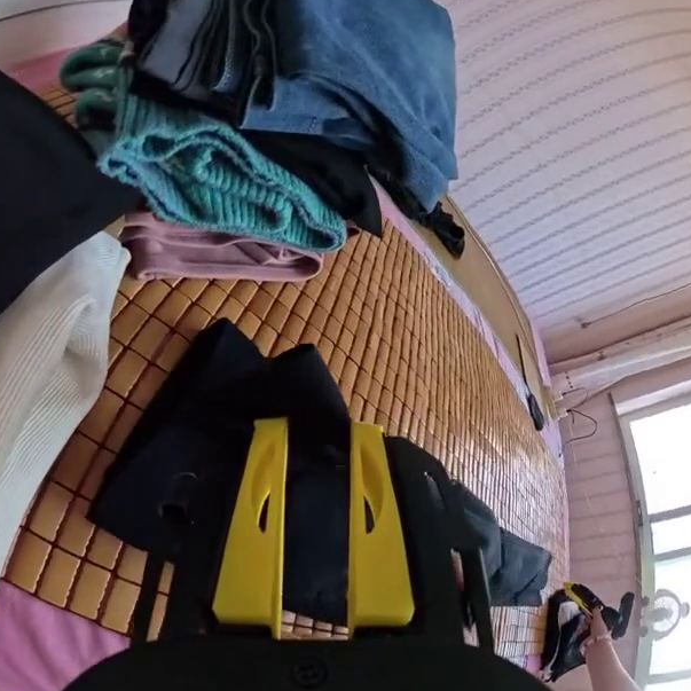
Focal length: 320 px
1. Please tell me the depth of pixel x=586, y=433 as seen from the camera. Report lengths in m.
2.393
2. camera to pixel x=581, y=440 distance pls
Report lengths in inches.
93.6
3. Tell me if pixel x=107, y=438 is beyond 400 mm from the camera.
no
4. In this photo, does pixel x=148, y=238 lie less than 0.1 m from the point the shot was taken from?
no
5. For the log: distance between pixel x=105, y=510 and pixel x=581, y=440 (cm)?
325.8
